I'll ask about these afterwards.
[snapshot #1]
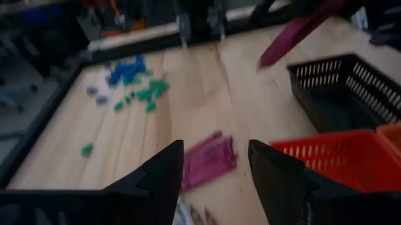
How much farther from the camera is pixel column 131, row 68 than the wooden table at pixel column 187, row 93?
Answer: Depth difference is 10.8 cm.
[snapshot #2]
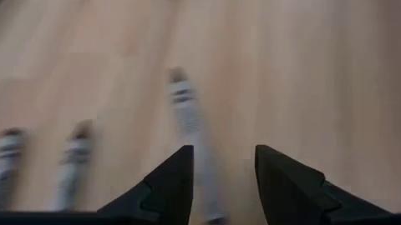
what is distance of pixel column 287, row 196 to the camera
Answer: Somewhere near 7.7 cm.
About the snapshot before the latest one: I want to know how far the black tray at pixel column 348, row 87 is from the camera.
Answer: 33.5 cm.
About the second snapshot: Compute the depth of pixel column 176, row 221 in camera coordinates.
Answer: Somewhere near 6.8 cm.
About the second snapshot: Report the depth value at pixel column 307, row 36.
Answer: About 14.7 cm from the camera.
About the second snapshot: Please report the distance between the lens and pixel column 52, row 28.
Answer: Close to 16.8 cm.
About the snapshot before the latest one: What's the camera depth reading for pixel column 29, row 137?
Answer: It's roughly 38.9 cm from the lens.
